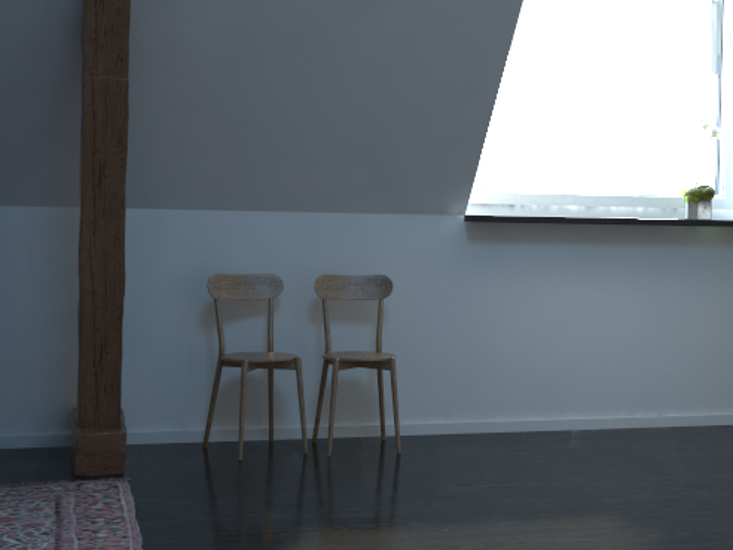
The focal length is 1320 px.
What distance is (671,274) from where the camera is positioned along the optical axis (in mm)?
5929

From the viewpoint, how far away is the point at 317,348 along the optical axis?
5590 millimetres

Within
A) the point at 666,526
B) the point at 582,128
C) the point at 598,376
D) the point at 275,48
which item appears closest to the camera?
the point at 666,526

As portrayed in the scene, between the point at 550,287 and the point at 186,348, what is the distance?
160cm

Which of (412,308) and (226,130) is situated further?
(412,308)

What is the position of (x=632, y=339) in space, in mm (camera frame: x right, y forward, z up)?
(1205, 5902, -294)

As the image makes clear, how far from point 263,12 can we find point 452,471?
5.98ft

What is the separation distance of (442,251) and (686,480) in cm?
152

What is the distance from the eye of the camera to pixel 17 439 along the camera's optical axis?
210 inches

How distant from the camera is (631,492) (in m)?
4.54

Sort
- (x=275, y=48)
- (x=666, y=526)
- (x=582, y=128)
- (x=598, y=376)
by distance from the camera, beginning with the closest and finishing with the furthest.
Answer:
1. (x=666, y=526)
2. (x=275, y=48)
3. (x=598, y=376)
4. (x=582, y=128)

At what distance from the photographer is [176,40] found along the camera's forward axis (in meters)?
4.88

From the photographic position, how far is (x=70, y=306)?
5.37 metres

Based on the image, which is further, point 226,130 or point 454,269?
point 454,269

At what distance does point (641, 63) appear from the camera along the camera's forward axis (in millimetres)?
22159

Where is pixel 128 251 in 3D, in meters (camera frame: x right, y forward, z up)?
(-0.95, 5.40, 0.09)

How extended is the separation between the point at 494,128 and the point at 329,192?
16.8 m

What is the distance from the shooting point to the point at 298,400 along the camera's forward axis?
5.59m

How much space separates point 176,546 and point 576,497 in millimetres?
1406

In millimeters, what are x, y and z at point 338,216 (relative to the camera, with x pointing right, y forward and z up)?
(-116, 5579, 247)

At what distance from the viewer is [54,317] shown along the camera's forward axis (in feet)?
17.6

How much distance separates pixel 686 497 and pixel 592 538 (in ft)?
2.34
